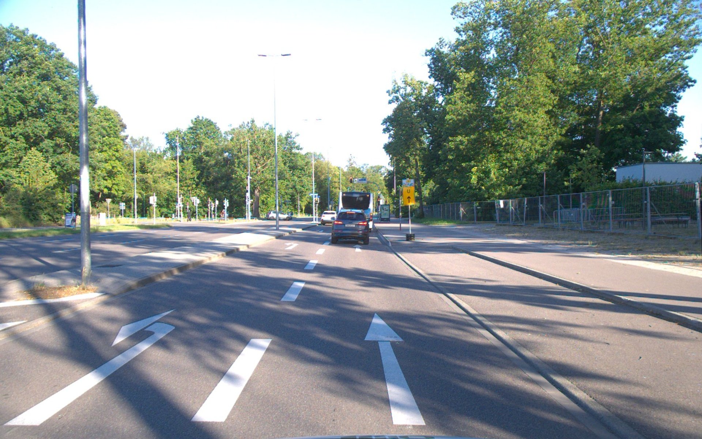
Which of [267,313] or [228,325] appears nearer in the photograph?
[228,325]

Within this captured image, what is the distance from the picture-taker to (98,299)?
1006 cm

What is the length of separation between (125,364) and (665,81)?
216ft

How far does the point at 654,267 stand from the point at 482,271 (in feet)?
13.1

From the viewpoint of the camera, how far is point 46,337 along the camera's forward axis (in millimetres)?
7279

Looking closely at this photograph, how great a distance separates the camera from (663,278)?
1151cm

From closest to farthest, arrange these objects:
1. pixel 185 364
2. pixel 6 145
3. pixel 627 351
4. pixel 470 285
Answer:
pixel 185 364 → pixel 627 351 → pixel 470 285 → pixel 6 145

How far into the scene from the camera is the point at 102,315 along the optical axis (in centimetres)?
874

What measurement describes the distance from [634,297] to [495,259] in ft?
27.6

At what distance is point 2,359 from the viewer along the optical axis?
632 cm

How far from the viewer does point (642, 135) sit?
193 ft

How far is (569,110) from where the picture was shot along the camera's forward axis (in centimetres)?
6020

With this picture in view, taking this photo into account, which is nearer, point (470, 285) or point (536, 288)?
point (536, 288)

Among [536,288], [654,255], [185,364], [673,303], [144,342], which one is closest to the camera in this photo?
[185,364]

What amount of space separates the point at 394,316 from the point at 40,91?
59.7 m

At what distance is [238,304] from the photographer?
9936mm

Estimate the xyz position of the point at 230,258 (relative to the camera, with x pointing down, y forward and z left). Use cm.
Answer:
(133, 1955, 418)

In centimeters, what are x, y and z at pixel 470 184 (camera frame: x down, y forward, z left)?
(-295, 5881, -1131)

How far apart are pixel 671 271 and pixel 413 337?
8.08 meters

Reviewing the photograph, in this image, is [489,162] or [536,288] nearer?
[536,288]

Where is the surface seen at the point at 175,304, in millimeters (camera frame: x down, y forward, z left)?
(1399, 9826, 3016)

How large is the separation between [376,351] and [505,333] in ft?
6.54

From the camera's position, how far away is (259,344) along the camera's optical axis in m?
7.05
